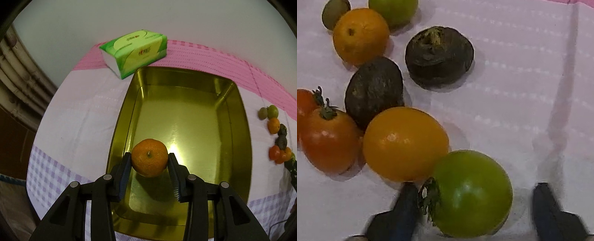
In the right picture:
How far is the spot at (473,56) from me, looking through this camera, in millimetres? No need to be exact. Reply in plain English.
Somewhere near 158 millimetres.
Work out how far the orange tomato at (404,143) is from the camera's viewpoint. (in millimetres) No need to be exact. Reply in plain English.
Roughly 114 millimetres from the viewpoint.
Camera-to-green tomato at (470,194) range, in millimetres? No need to be exact. Reply in plain English.
Approximately 100 millimetres.
Quick one: depth of the spot at (358,95), in millimetres? No need to be exact. Reply in plain English.
The camera is 137 millimetres from the spot at (358,95).
Any idea how far the orange tomato at (404,143) is from the green tomato at (470,194), in millimetres? No need to be exact. Reply in plain English.
That's roughly 34 millimetres.
